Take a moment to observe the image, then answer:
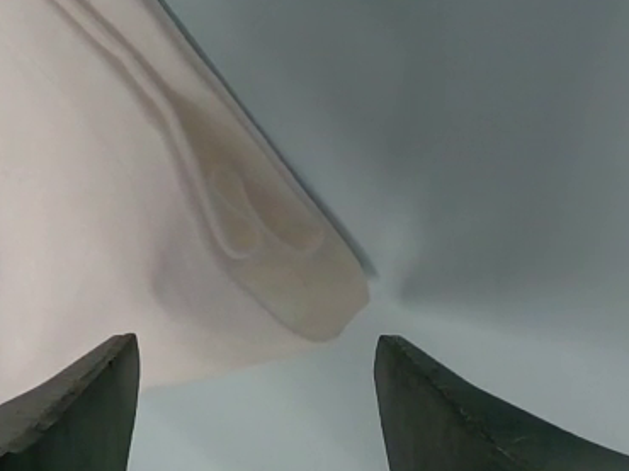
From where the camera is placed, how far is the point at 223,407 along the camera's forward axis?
9.68 inches

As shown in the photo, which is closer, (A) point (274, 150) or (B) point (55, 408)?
(B) point (55, 408)

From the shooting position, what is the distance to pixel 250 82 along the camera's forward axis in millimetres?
144

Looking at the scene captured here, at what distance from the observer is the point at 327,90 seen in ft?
0.454

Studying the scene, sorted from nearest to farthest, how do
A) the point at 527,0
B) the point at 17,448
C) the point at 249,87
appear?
the point at 17,448 → the point at 527,0 → the point at 249,87

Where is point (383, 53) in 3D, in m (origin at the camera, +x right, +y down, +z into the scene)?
(0.013, -0.036, 0.129)

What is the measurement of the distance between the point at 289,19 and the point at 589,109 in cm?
6.0

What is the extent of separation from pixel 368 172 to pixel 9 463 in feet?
0.328

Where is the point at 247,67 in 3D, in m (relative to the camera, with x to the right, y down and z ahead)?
(-0.015, -0.037, 0.141)

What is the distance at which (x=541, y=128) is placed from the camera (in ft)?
0.416

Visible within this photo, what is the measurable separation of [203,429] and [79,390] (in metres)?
0.167

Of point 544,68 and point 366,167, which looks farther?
point 366,167

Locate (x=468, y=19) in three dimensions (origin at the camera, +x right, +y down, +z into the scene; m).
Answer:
(0.028, -0.039, 0.119)

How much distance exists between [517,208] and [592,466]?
0.075m

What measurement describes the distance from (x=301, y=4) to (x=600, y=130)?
0.204 ft

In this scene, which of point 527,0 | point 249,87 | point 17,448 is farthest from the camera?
point 249,87

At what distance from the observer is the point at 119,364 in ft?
0.449

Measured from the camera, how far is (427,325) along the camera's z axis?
17.3 cm

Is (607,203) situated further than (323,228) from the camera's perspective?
No

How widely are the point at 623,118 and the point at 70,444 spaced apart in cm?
11.2

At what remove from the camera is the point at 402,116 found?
136mm

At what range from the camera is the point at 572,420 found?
0.176 metres

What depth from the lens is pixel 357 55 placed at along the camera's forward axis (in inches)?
5.15
